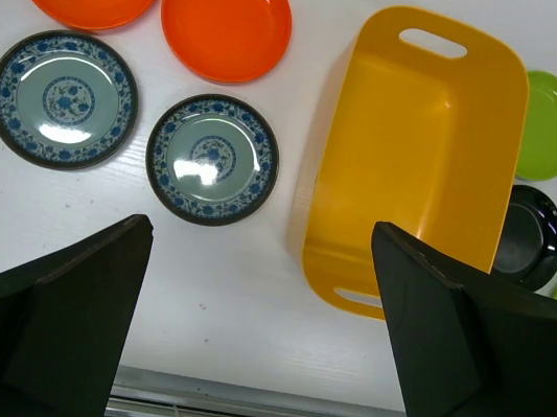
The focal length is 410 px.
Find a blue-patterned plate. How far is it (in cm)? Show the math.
Pixel: (61, 90)
Endpoints: (62, 31), (62, 168)
Span in pixels = 168 - 31 = 137 px
Real span: about 14.8 cm
Depth = focal length * real span / span in pixels = 410 * 14.8 / 137 = 44.3 cm
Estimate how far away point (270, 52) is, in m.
0.491
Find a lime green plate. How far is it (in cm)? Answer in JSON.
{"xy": [553, 126], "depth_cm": 57.4}
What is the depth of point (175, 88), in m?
0.475
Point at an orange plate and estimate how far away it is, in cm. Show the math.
Pixel: (226, 8)
Endpoints: (162, 17), (291, 17)
Span in pixels = 291 - 162 = 129 px
Real span: about 15.0 cm
Depth = focal length * real span / span in pixels = 410 * 15.0 / 129 = 47.7 cm
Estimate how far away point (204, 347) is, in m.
0.481
